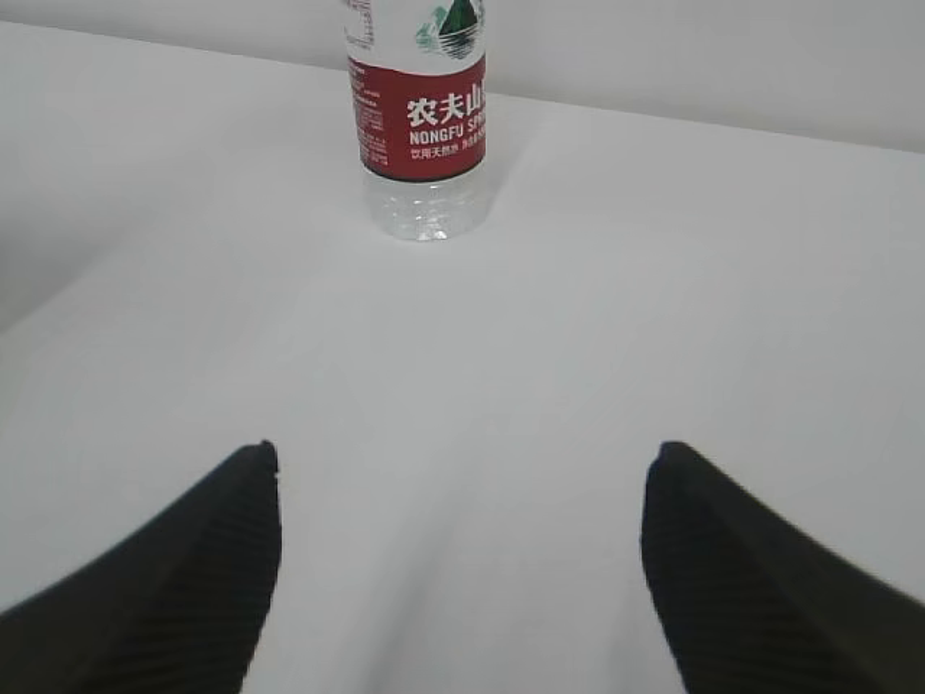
1. Is the tool tip left of the bottle at [421, 130]?
No.
2. How far away from the viewer does the bottle at [421, 130] sit?
Approximately 12.4 inches.
3. How far is the bottle at [421, 130] displaced vertically from the end effector's aim, in the end effector frame?
Up by 0.8 inches.
